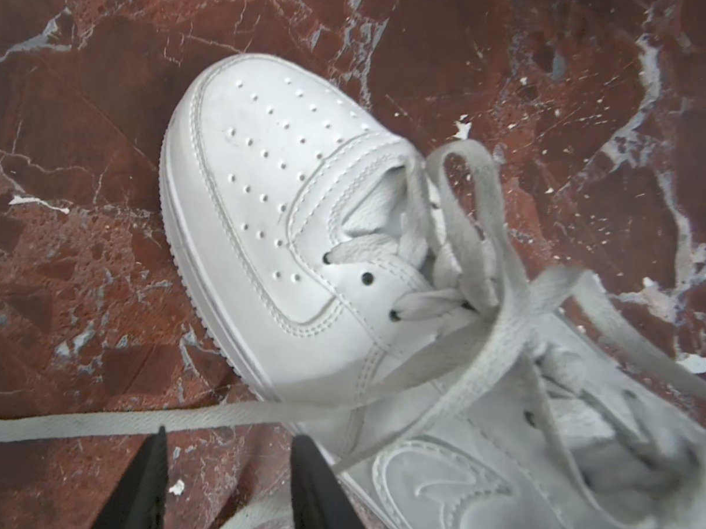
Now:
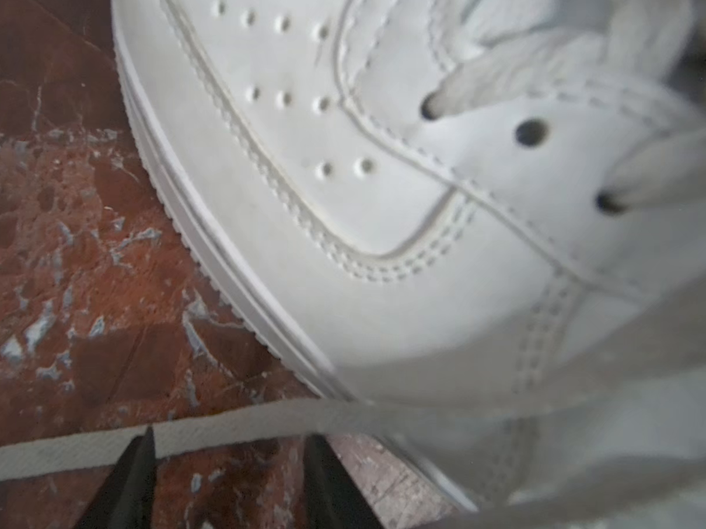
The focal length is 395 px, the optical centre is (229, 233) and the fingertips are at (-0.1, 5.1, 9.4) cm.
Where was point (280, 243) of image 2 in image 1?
[249, 307]
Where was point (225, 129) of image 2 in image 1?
[226, 240]
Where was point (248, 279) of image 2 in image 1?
[228, 324]
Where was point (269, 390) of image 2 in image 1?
[231, 396]
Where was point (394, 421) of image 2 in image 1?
[299, 415]
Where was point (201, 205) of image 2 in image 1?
[205, 276]
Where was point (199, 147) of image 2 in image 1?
[210, 245]
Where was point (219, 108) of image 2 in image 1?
[225, 229]
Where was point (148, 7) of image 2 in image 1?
[191, 163]
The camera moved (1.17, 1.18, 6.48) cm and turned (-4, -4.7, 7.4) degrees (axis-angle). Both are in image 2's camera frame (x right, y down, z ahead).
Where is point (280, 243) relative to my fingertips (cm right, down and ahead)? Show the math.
Match in image 1: (249, 307)
Lens distortion: small, but non-square pixels can throw off triangulation
Depth: about 8.2 cm
Right of the camera = (x - centre x) * depth / focal length = (280 - 229) * 8.2 / 395 = 1.1 cm
Down from the camera = (y - centre y) * depth / focal length = (243 - 233) * 8.2 / 395 = 0.2 cm
Offset = (right, down, depth) - fingertips = (1.1, 0.2, 8.2) - (-0.1, 5.1, 9.4) = (1.2, -4.9, -1.2) cm
If I closed now, would that point be between the fingertips? no
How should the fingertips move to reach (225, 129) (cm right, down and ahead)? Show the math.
Match in image 1: (226, 240)
Lens distortion: small, but non-square pixels can throw off triangulation
Depth: about 8.1 cm
Right of the camera = (x - centre x) * depth / focal length = (225 - 229) * 8.1 / 395 = -0.1 cm
Down from the camera = (y - centre y) * depth / focal length = (129 - 233) * 8.1 / 395 = -2.1 cm
Offset = (right, down, depth) - fingertips = (-0.1, -2.1, 8.1) - (-0.1, 5.1, 9.4) = (0.0, -7.2, -1.3) cm
If I closed now, would that point be between the fingertips? no
